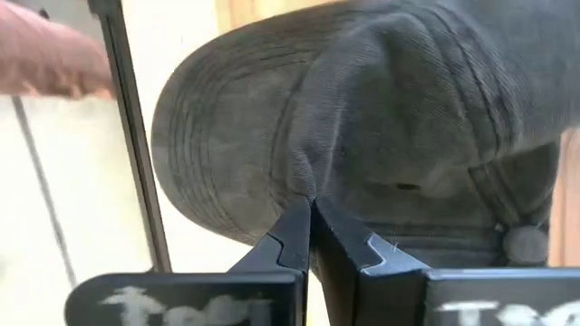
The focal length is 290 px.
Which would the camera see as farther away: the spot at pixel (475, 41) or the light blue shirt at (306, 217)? not in frame
